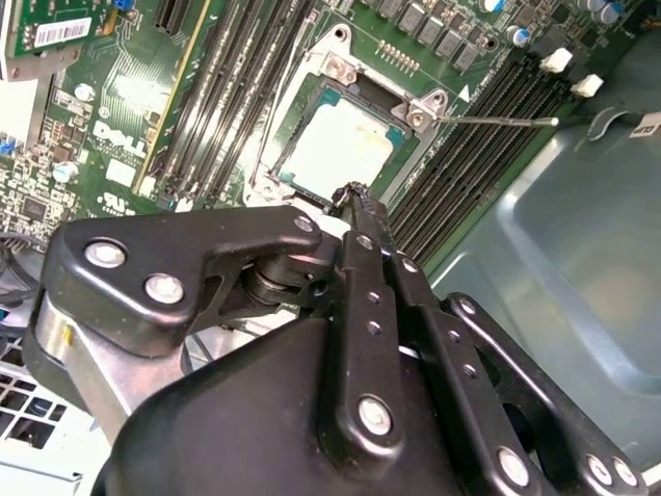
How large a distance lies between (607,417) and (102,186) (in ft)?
0.817

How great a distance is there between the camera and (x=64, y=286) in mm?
67

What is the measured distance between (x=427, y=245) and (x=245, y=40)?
147 mm

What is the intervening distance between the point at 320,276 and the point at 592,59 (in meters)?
0.178

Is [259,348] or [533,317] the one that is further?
[533,317]

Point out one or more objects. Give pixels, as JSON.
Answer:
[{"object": "thin wire lever", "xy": [497, 120]}]

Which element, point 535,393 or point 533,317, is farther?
point 533,317

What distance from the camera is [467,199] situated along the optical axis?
0.229m

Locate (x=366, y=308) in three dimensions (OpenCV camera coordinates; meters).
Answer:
(0.008, 0.013, 0.091)

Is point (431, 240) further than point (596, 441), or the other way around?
point (431, 240)

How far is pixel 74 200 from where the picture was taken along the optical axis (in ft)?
0.743

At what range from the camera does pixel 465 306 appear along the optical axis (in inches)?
4.86

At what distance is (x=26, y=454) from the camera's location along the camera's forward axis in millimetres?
223

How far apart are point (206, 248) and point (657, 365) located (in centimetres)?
14.2

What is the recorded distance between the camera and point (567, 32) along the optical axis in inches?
7.33

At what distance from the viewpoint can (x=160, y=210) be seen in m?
0.232

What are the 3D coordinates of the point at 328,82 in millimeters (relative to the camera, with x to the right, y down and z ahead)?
(-1, -77, 192)

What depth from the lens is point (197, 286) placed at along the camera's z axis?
7.7 cm
